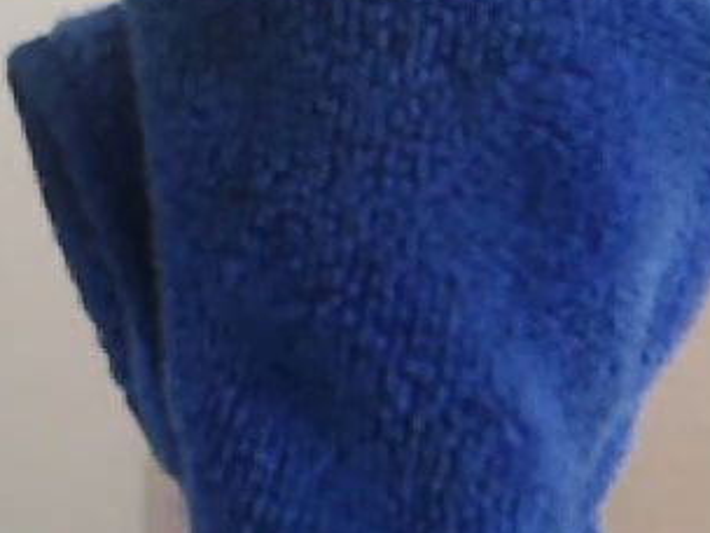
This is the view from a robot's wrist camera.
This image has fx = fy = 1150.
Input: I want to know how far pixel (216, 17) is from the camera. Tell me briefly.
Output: About 0.101 m.
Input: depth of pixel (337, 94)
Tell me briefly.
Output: 0.098 m, roughly.
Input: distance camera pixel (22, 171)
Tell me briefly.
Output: 0.195 m.
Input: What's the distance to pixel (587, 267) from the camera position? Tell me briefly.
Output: Its depth is about 0.102 m.
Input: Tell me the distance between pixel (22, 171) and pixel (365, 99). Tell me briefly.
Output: About 0.113 m, straight-line.
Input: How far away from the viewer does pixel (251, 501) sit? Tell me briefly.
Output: The camera is 0.091 m from pixel (251, 501).
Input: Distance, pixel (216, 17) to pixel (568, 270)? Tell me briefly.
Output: Somewhere around 0.038 m.
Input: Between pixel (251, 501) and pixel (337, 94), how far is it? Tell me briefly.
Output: It comes to 0.034 m.
